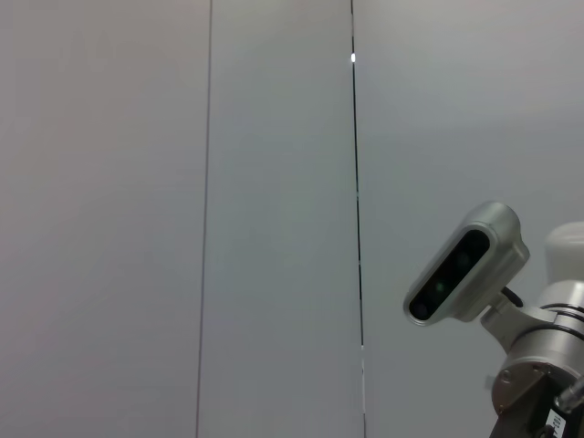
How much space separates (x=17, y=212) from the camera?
17.87 inches

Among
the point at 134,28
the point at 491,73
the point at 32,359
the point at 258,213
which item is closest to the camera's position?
the point at 32,359

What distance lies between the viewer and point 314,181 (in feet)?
2.69

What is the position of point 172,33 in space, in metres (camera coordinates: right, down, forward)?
(-0.126, -0.210, 0.623)

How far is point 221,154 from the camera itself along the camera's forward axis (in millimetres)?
662

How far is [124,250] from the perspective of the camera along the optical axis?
533mm

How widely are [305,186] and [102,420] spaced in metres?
0.42

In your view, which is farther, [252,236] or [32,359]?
[252,236]

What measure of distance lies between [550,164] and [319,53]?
37.9 centimetres

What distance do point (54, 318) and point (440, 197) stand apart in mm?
592

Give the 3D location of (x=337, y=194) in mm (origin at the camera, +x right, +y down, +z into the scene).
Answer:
(80, -42, 865)

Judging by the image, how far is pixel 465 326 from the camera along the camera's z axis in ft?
2.70

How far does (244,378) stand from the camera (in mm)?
649

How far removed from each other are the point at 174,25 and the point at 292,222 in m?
0.29

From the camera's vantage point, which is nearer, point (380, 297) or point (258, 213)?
point (258, 213)

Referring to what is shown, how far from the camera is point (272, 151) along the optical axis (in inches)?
29.38

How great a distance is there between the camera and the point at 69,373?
47.2cm

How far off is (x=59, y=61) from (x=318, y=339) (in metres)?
0.48

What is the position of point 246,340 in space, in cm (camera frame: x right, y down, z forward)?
(-4.6, 14.2, 65.9)

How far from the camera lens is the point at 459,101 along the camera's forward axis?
86.5 cm

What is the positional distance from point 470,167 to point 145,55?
0.51 metres

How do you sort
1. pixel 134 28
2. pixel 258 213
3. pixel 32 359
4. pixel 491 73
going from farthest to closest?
pixel 491 73, pixel 258 213, pixel 134 28, pixel 32 359

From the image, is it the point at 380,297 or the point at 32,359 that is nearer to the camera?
the point at 32,359
